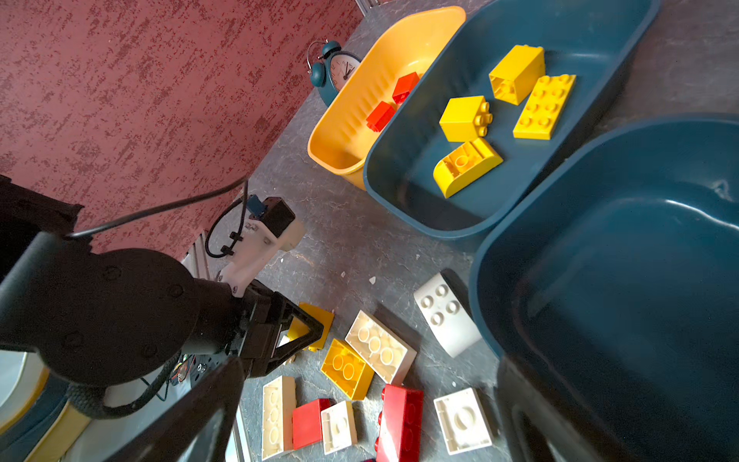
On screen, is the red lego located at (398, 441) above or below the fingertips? below
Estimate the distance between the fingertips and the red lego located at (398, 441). ~13.6cm
